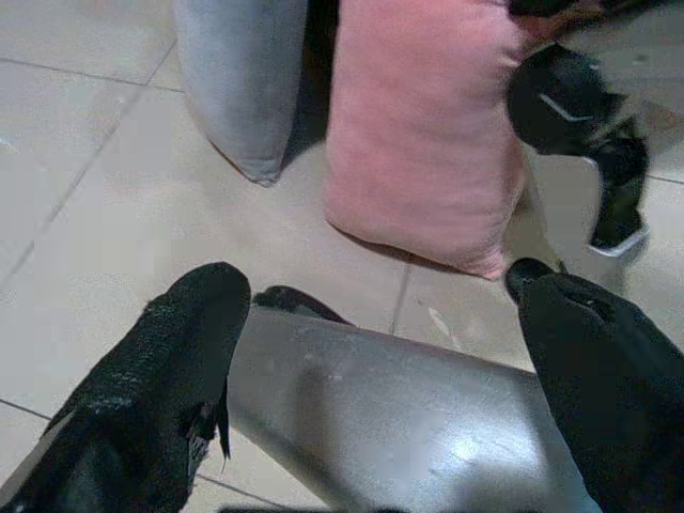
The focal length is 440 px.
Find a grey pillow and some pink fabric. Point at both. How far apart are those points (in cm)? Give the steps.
Grey pillow: at (238, 45), depth ≈ 52.3 cm
Pink fabric: at (423, 181), depth ≈ 47.7 cm
Gap across the image ≈ 27.5 cm
Depth gap = 52.3 − 47.7 = 4.6 cm
Straight-line distance = √(gap across the image² + depth gap²) = √(27.5² + 4.6²) = 27.9 cm
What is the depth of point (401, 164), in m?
0.471
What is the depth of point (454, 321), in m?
0.581
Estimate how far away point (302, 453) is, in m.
0.146
